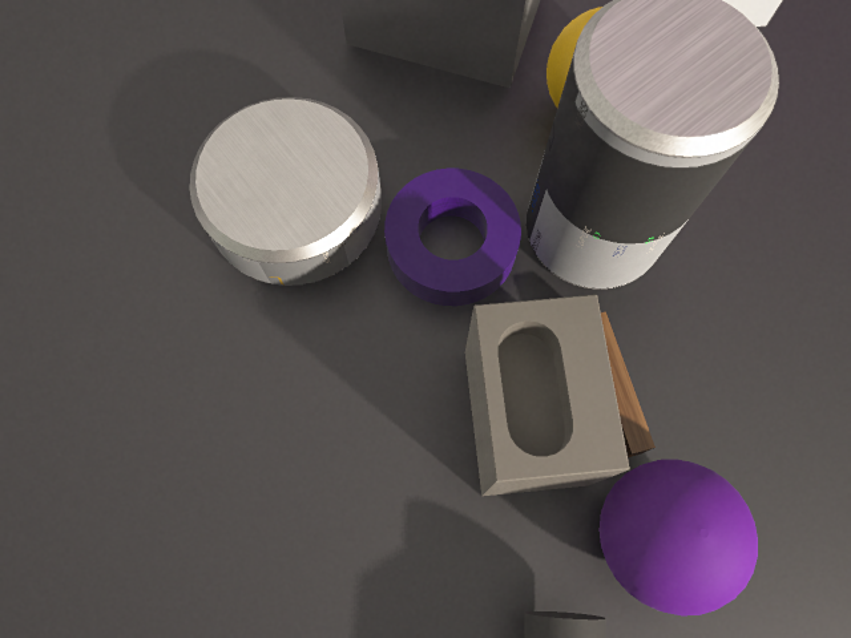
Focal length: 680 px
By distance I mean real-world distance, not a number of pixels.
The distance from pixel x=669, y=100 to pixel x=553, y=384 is 10.8 cm.
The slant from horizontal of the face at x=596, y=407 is 0 deg.
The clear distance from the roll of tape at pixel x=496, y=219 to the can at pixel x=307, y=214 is 0.5 cm.
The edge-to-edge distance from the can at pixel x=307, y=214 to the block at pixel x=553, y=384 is 6.8 cm.
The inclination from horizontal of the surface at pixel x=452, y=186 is 0 deg.
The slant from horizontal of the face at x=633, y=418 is 0 deg.
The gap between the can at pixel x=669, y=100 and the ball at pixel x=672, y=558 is 8.3 cm.
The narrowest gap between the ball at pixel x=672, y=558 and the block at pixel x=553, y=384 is 0.5 cm.
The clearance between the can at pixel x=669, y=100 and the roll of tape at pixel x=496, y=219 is 0.5 cm.
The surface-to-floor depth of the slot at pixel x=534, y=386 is 1.6 cm.
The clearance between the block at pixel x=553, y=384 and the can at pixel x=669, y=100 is 2.8 cm.
